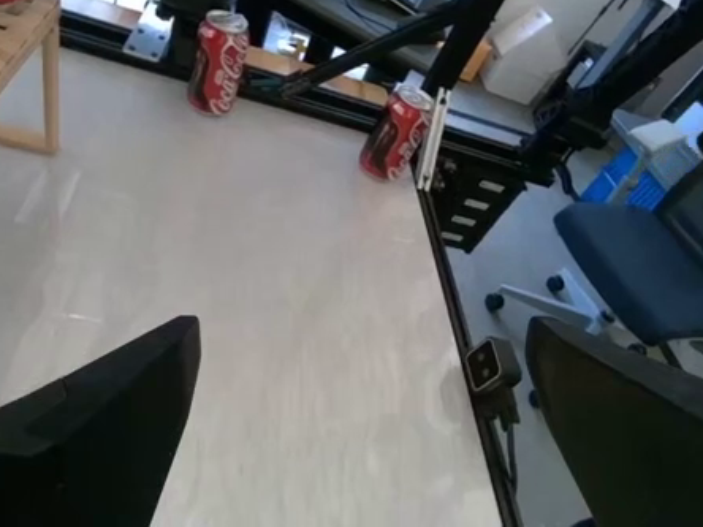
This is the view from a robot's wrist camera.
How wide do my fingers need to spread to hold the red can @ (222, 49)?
2.3 in
